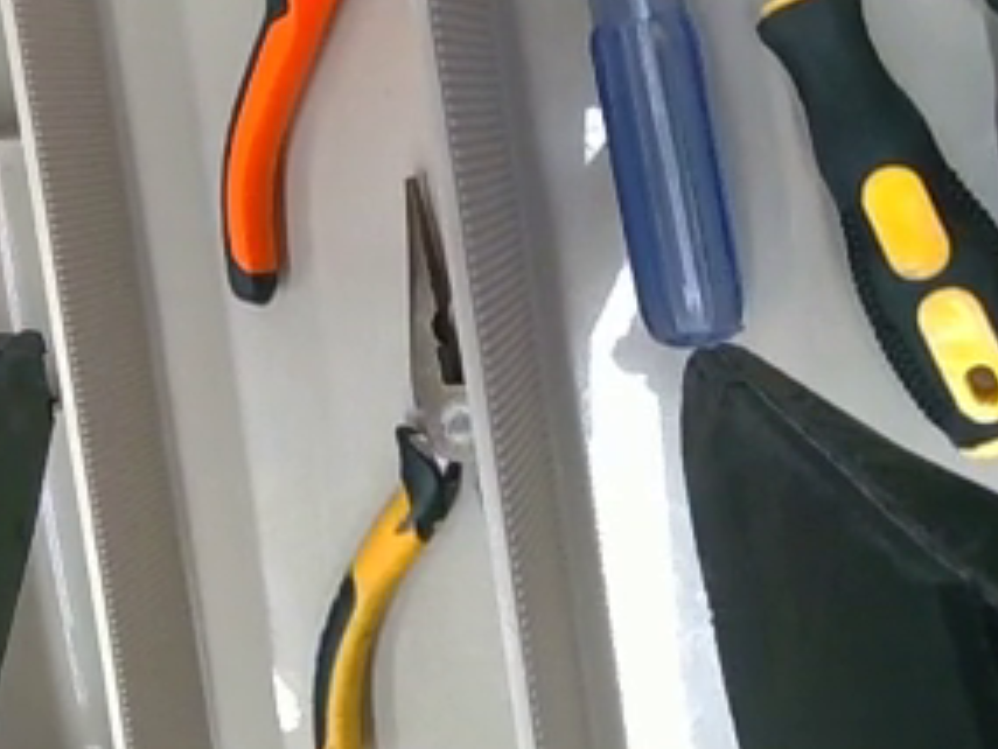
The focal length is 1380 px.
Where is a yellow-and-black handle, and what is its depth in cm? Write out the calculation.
Pixel: (947, 299)
Opposite edges: (844, 244), (967, 192)
Size in pixels = sqrt((967 - 844)^2 + (244 - 192)^2) = 134 px
Actual size: about 2.1 cm
Depth = focal length * actual size / size in pixels = 1380 * 2.1 / 134 = 21.6 cm
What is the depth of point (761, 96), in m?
0.248
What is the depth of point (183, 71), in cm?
35.7
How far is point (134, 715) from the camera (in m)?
0.340
